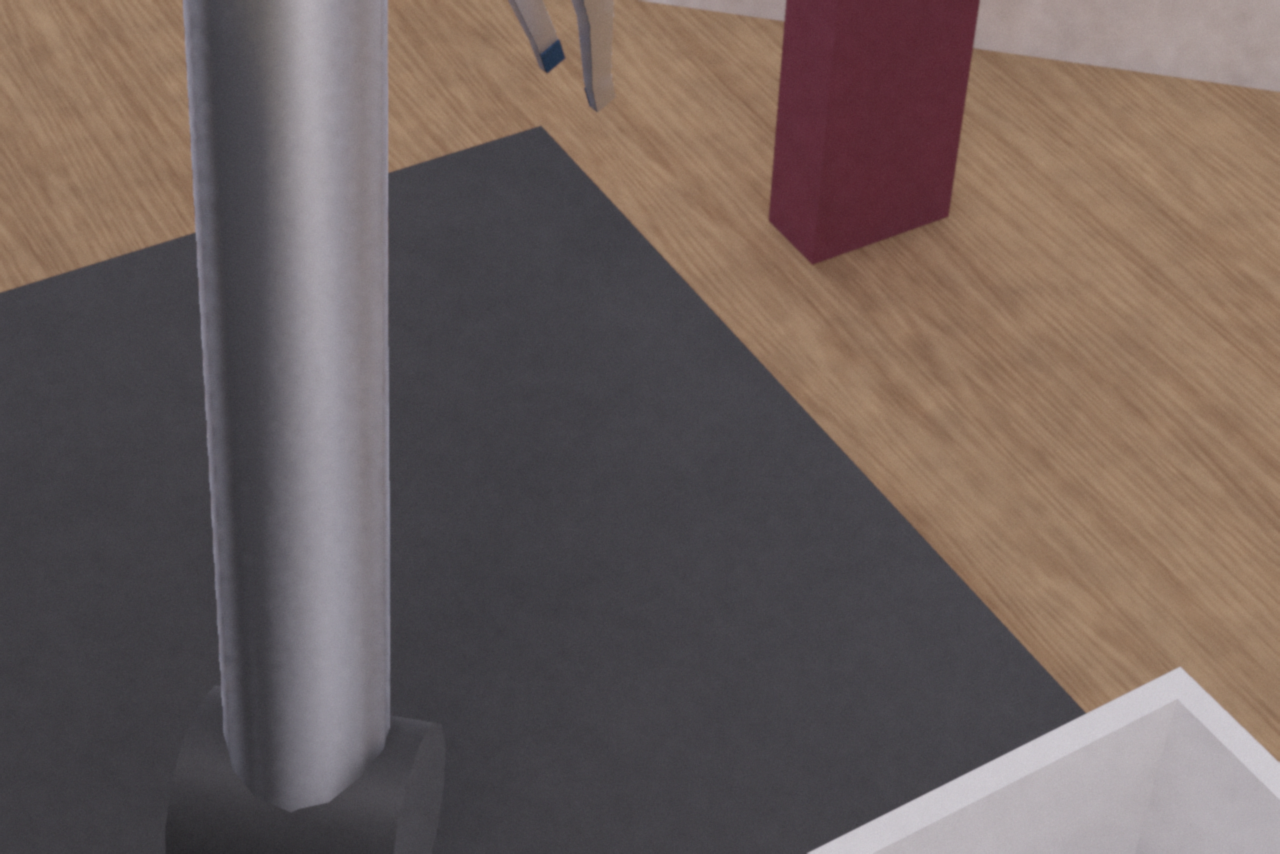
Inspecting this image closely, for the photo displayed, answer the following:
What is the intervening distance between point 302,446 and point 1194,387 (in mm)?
2014

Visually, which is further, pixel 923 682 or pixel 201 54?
pixel 923 682

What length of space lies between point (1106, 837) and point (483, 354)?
1.798 feet

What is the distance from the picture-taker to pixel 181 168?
2.888 m

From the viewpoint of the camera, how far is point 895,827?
0.825m

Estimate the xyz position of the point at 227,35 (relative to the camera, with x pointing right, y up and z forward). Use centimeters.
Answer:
(-12.0, 11.4, 68.2)

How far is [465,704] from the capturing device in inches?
45.25

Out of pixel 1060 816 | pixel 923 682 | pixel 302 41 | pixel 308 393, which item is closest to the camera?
pixel 302 41

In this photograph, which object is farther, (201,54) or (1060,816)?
(1060,816)

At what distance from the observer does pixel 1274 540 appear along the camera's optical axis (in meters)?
2.458

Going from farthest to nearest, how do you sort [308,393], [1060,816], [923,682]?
[923,682], [1060,816], [308,393]

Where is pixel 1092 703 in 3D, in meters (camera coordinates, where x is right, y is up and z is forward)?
(0.442, -0.270, 2.284)

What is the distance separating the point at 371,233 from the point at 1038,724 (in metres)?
0.543

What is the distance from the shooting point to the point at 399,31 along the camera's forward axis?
10.257 feet

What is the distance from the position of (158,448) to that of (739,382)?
0.326 meters

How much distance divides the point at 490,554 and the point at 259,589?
0.434 meters

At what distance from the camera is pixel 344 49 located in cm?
68.9

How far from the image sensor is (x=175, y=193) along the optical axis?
285.0 centimetres

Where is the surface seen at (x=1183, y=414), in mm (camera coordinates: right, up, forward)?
(604, 14, 2601)

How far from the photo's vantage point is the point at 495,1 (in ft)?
10.456

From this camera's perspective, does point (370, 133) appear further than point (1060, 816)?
No

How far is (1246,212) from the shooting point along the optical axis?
288.0cm

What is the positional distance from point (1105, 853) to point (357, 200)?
412mm
